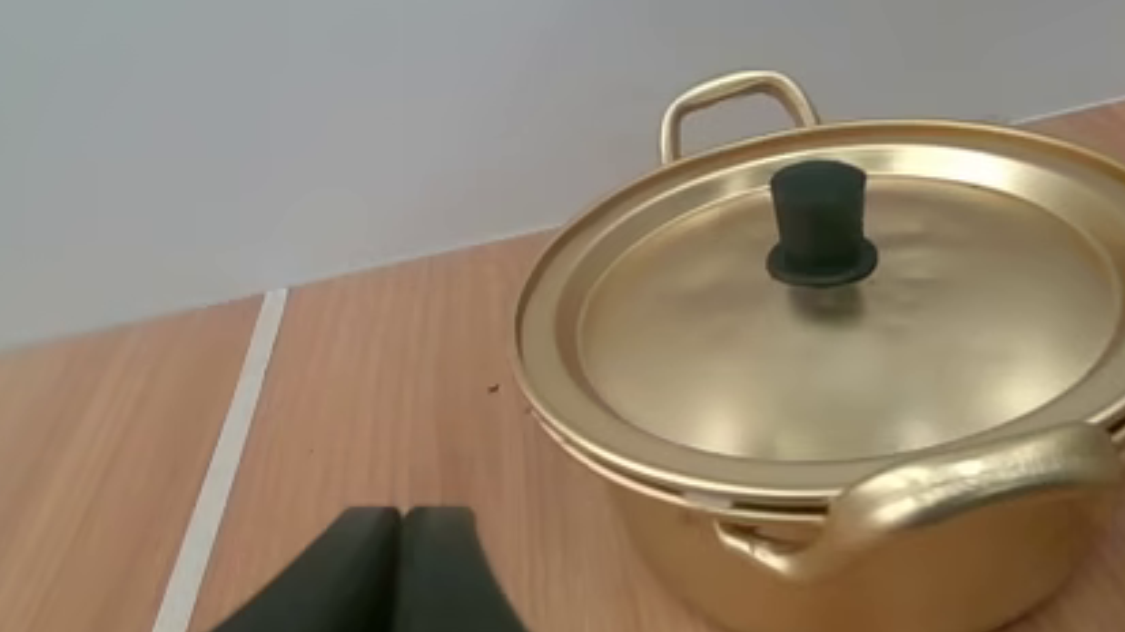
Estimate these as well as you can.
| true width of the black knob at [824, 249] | 20 mm. |
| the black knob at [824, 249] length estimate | 30 mm. |
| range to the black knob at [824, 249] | 264 mm. |
